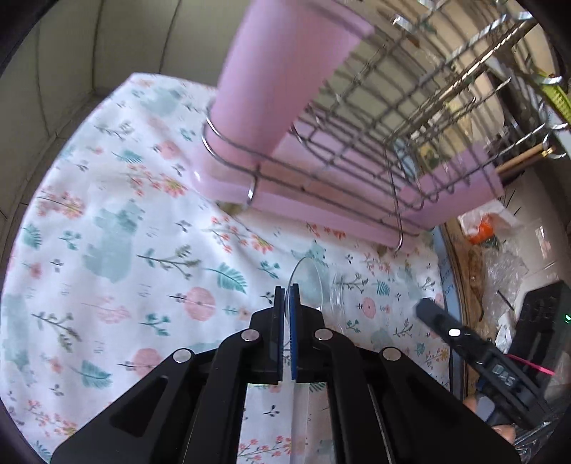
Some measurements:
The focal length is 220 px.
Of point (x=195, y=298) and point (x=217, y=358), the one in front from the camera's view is point (x=217, y=358).
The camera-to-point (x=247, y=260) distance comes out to 16.7 centimeters.
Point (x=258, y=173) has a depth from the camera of 15.9 centimeters.
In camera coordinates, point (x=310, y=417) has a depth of 13.0 centimeters.
